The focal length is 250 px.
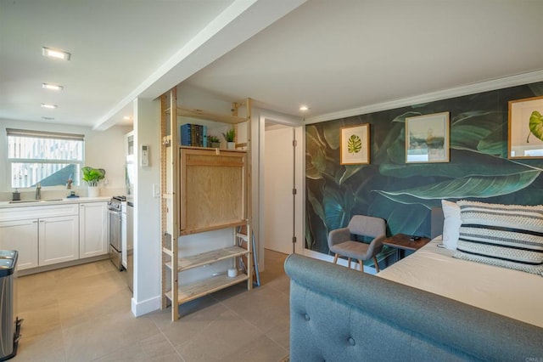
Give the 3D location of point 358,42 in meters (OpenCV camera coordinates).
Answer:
(0.61, -0.96, 1.72)

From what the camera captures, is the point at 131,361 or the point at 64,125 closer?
the point at 131,361

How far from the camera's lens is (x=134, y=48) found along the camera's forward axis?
5.62 feet

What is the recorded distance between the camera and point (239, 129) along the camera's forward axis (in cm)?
319

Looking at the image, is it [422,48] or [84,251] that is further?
[84,251]

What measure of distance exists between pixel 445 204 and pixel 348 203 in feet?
4.41

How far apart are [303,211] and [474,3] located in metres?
3.17

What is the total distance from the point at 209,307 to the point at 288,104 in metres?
2.58

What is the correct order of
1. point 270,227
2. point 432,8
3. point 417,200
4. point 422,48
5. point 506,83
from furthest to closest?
point 270,227 > point 417,200 > point 506,83 > point 422,48 > point 432,8

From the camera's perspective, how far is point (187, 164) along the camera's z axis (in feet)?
7.94

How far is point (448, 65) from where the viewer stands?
2107 millimetres

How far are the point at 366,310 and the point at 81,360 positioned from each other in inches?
83.9

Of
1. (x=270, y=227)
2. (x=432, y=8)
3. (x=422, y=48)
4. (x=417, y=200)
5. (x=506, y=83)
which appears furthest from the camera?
(x=270, y=227)

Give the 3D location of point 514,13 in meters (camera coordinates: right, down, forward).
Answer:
(1.41, -0.97, 1.43)

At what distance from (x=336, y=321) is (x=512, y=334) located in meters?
0.63

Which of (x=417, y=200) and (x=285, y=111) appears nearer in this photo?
(x=417, y=200)

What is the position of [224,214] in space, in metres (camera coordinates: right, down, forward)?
(-0.52, 0.37, 2.74)

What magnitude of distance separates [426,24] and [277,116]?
229cm

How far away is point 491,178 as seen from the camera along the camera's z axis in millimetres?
2480

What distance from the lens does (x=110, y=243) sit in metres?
3.90

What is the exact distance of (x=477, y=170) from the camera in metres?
2.56

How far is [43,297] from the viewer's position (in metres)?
2.77

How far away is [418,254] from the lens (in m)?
2.09
